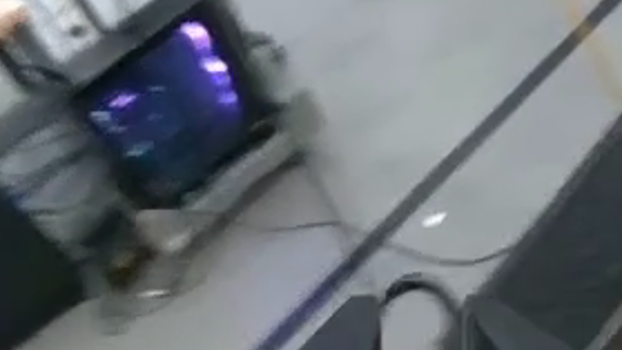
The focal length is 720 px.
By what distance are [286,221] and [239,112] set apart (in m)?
0.417

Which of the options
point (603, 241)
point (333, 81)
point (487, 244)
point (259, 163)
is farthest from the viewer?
point (333, 81)

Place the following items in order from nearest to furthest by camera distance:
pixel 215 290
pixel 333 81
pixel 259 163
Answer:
1. pixel 215 290
2. pixel 259 163
3. pixel 333 81

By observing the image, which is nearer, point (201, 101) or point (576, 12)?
point (201, 101)

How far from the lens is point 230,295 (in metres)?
2.280

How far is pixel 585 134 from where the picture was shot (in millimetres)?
2266

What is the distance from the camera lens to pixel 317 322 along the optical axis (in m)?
2.057

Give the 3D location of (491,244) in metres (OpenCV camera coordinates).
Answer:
(0.525, 0.201, 2.055)

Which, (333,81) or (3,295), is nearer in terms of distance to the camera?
(3,295)

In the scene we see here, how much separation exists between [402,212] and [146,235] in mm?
855

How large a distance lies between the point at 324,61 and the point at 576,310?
2.378 meters

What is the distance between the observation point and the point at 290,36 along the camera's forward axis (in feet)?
11.699

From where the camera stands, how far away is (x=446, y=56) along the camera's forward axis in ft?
9.619

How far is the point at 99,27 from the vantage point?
109.94 inches

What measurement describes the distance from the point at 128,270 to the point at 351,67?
127.4cm

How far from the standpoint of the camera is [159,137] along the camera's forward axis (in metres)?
2.397

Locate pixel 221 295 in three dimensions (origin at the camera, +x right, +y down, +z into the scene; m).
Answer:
(-0.280, 0.383, 2.295)

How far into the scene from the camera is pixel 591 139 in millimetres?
2242

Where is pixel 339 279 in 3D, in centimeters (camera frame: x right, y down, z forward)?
(9.0, 31.6, 215.5)

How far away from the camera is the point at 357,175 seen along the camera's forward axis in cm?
254.3

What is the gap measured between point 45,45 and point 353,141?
1.109m

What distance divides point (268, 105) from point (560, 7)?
127.6cm

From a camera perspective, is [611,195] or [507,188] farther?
[507,188]
